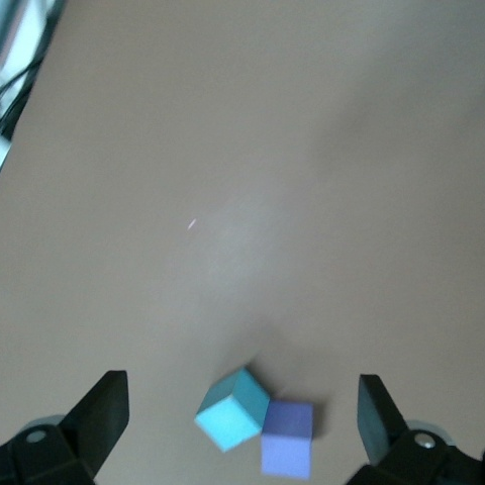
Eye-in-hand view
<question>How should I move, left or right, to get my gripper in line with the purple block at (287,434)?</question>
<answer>Right</answer>
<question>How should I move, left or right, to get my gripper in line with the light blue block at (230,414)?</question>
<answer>Left</answer>
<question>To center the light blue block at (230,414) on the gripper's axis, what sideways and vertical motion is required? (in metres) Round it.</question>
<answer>Left: 0.04 metres, down: 0.16 metres</answer>
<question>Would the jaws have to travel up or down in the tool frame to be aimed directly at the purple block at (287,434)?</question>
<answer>Down</answer>
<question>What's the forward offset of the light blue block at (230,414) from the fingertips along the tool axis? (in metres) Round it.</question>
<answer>0.29 metres</answer>
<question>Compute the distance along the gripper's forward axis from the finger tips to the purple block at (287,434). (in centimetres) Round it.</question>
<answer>29 centimetres</answer>
